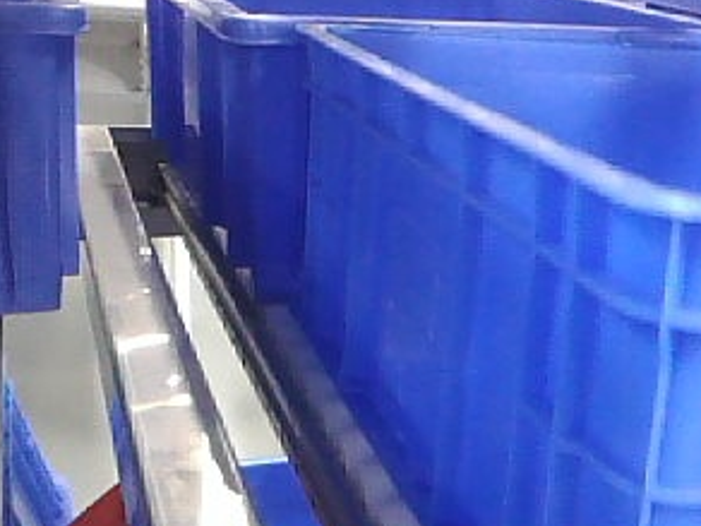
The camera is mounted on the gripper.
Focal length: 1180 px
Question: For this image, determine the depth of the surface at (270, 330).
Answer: Its depth is about 0.662 metres.

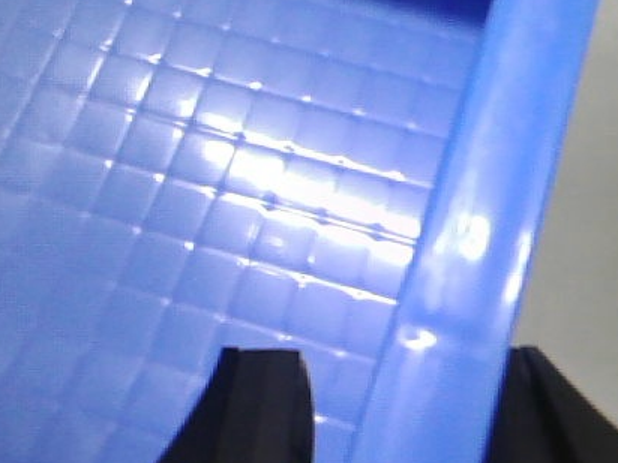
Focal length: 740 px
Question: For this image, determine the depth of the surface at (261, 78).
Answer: Its depth is about 0.283 metres.

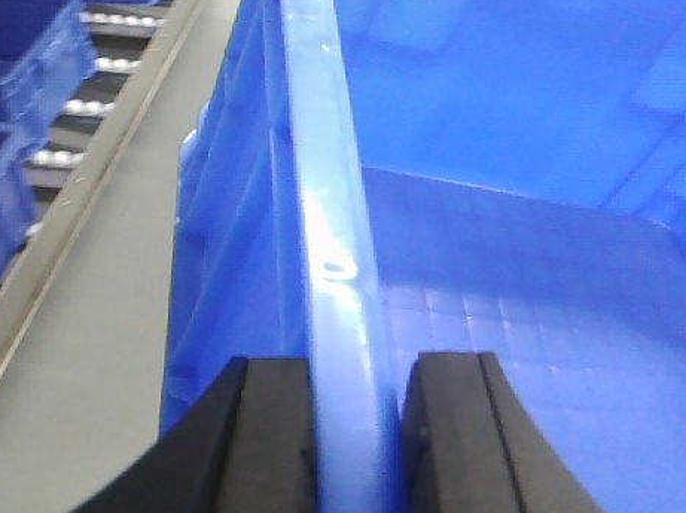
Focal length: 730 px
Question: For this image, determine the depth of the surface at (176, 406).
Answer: Its depth is about 0.280 metres.

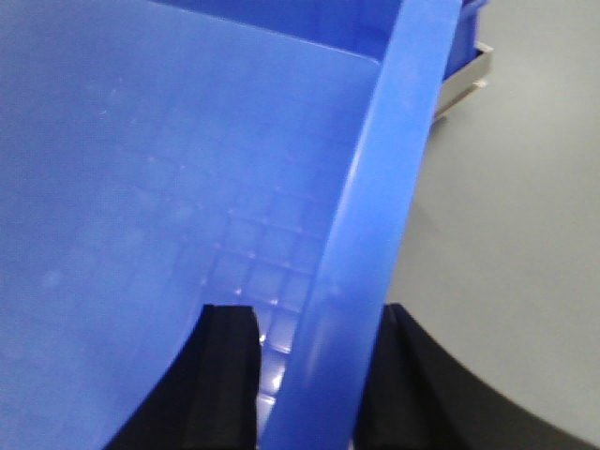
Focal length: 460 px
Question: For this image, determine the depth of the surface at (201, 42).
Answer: Its depth is about 0.307 metres.

